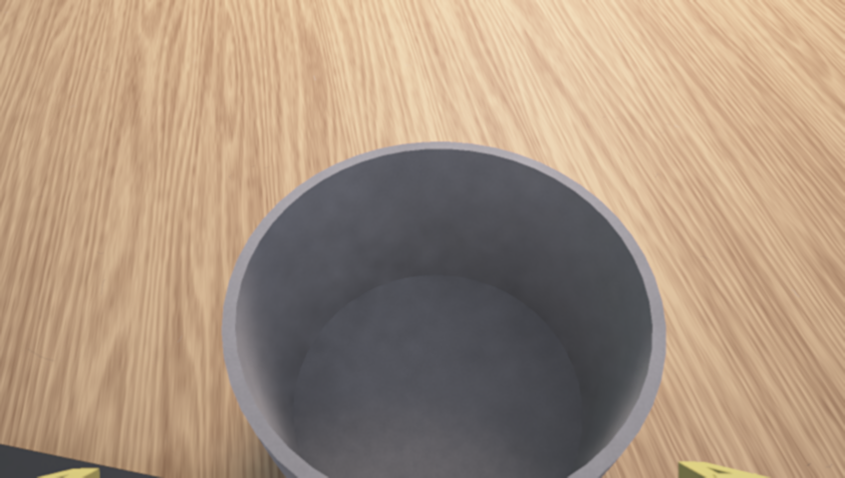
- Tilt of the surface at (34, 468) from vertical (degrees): 90
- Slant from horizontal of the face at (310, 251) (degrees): 89
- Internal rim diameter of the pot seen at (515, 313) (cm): 14
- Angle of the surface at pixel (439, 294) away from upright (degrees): 90
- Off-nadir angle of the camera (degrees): 37
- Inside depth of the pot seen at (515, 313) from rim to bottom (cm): 9
